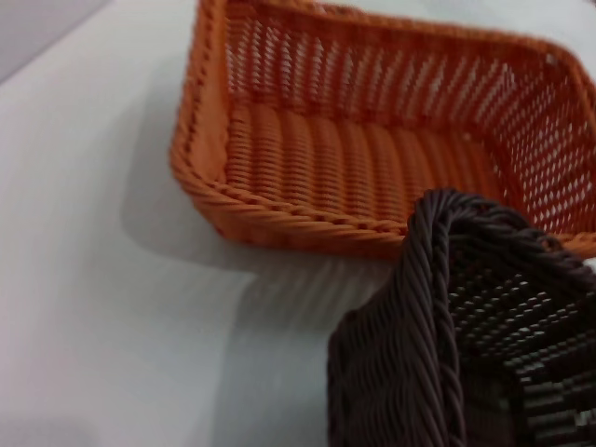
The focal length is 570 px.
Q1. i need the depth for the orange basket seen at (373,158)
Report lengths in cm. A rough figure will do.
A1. 48 cm

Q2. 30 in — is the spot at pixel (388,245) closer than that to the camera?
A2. yes

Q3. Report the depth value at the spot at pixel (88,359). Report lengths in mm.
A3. 349 mm

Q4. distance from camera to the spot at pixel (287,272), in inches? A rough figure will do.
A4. 16 in

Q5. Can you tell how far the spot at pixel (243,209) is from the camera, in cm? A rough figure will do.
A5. 34 cm

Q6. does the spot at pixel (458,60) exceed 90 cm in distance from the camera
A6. no

